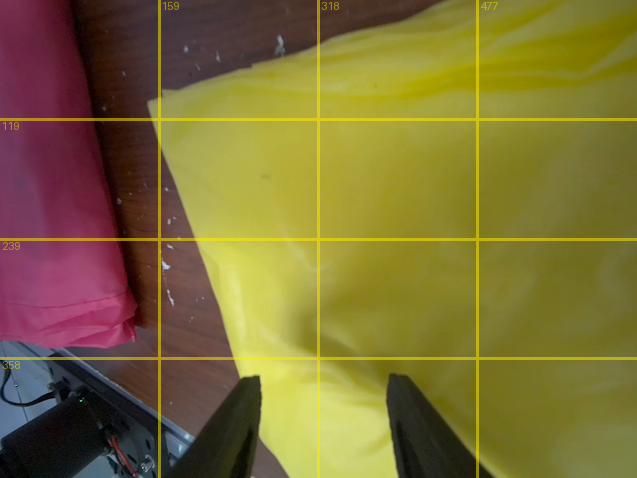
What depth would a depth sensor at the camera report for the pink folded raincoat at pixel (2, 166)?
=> Relative to the camera, the pink folded raincoat at pixel (2, 166) sits at a depth of 151mm.
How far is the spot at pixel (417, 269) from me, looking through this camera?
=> Judging by eye, the spot at pixel (417, 269) is 92mm from the camera.
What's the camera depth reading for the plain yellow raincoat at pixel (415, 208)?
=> The plain yellow raincoat at pixel (415, 208) lies at roughly 89mm from the camera.
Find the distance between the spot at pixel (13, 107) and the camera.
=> From the lens, the spot at pixel (13, 107) is about 140mm away.
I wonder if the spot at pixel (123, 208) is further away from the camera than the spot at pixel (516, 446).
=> Yep.
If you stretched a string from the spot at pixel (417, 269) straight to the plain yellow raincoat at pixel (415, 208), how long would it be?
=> The Euclidean distance from the spot at pixel (417, 269) to the plain yellow raincoat at pixel (415, 208) measures 19mm.
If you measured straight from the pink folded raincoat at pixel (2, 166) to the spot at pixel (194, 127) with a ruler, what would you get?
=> The distance separating the pink folded raincoat at pixel (2, 166) and the spot at pixel (194, 127) is roughly 148mm.
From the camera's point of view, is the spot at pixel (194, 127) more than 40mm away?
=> Yep.
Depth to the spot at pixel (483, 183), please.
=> The depth of the spot at pixel (483, 183) is 84mm.
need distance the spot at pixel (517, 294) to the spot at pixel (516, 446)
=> Measured point to point, the spot at pixel (517, 294) and the spot at pixel (516, 446) are 48mm apart.
